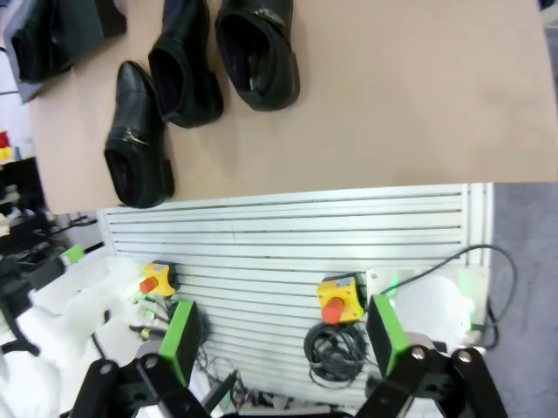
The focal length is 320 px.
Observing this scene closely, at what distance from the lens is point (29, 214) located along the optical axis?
2457mm

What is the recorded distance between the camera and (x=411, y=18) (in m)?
0.32

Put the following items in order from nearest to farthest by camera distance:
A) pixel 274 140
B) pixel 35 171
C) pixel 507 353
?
pixel 274 140
pixel 507 353
pixel 35 171

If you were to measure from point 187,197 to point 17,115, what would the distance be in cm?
325.1

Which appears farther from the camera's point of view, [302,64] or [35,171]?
[35,171]

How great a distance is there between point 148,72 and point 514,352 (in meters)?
1.85

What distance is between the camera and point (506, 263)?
110.9 cm

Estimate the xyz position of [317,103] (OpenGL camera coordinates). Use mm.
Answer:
(52, 153, -411)

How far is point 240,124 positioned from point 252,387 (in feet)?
2.51

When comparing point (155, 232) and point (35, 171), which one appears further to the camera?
point (35, 171)

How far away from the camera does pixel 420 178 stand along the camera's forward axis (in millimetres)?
387

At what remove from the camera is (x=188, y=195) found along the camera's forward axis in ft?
1.80

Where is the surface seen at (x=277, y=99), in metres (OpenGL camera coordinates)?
(-0.002, 0.140, -0.367)

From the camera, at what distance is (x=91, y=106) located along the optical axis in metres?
0.59

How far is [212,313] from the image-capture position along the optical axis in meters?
0.82

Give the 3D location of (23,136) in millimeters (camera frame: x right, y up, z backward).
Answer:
(-2526, 785, -2339)

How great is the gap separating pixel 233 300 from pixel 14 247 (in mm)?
2575

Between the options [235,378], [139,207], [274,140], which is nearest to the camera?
[274,140]

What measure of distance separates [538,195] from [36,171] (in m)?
2.67

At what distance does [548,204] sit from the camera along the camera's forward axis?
966 mm

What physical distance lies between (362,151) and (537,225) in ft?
3.77

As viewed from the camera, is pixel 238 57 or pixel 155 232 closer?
pixel 238 57

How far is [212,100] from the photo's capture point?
0.43 meters
